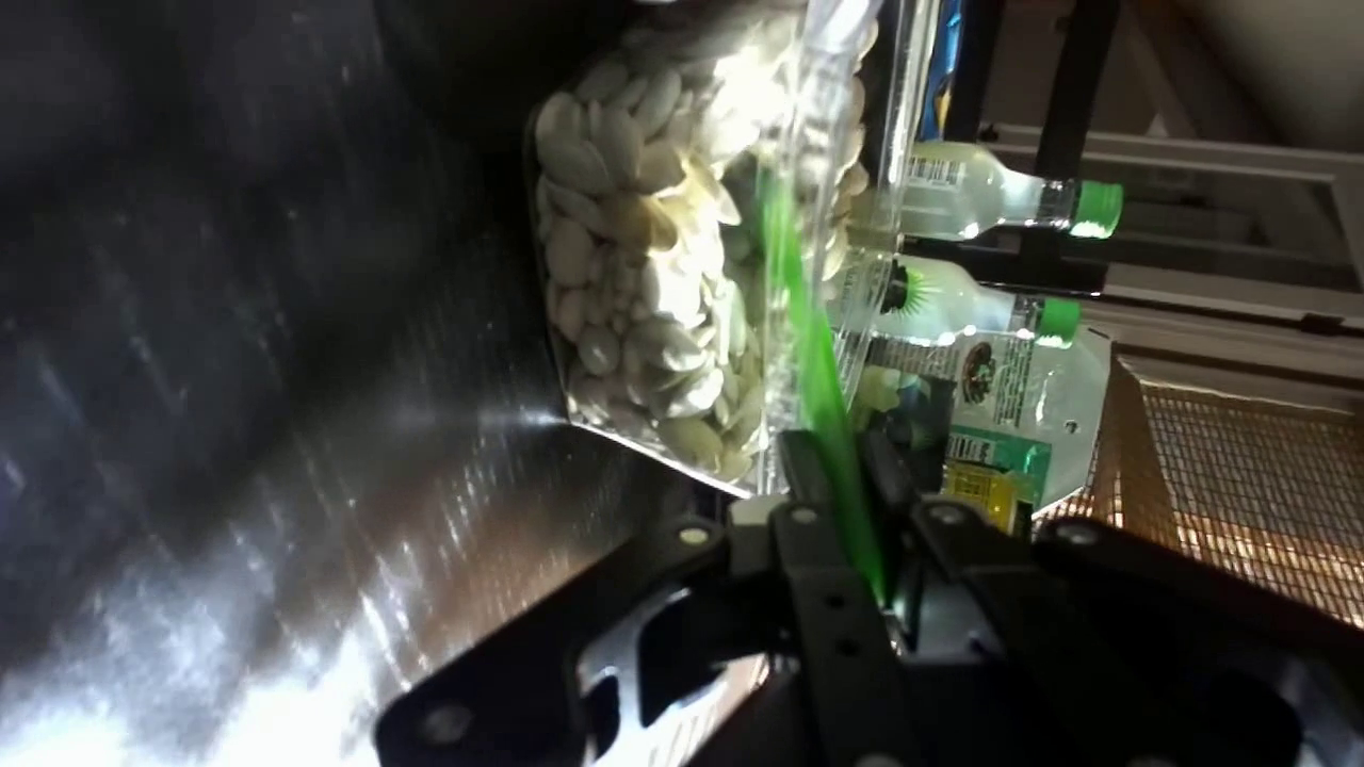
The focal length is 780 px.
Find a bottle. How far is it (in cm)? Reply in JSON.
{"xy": [940, 307], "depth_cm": 42.0}
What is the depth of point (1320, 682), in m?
0.09
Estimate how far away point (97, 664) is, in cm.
9.7
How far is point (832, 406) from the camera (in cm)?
16.4
